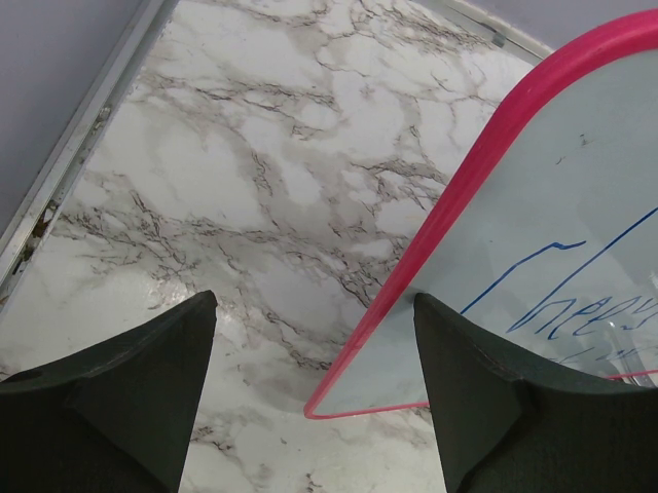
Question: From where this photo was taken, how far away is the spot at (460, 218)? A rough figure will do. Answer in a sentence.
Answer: Along the camera's viewing axis, the spot at (460, 218) is 11 cm out.

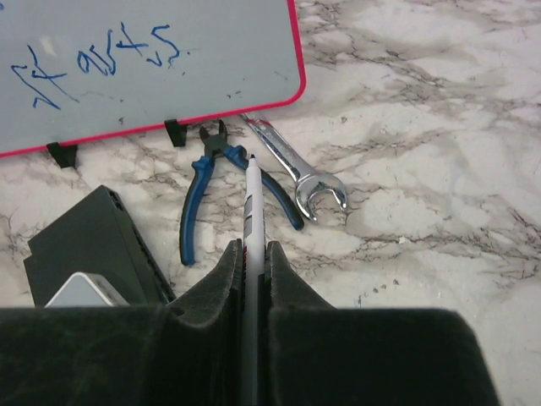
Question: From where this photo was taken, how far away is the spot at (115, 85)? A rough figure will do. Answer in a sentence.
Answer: Along the camera's viewing axis, the spot at (115, 85) is 32 cm out.

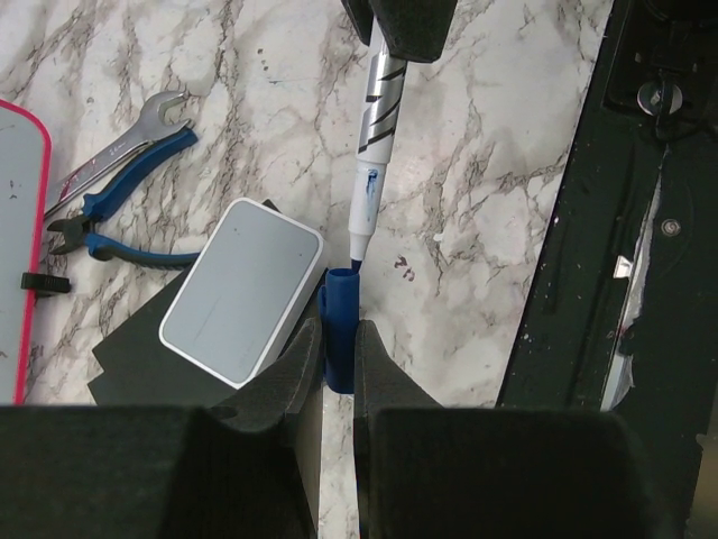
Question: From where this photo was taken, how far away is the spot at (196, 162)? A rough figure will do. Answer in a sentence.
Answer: Along the camera's viewing axis, the spot at (196, 162) is 37 cm out.

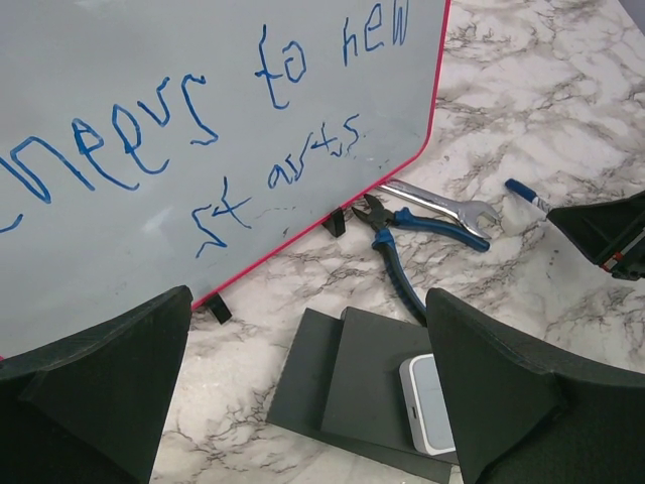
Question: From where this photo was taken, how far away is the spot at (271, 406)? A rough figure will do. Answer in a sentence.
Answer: Along the camera's viewing axis, the spot at (271, 406) is 32 cm out.

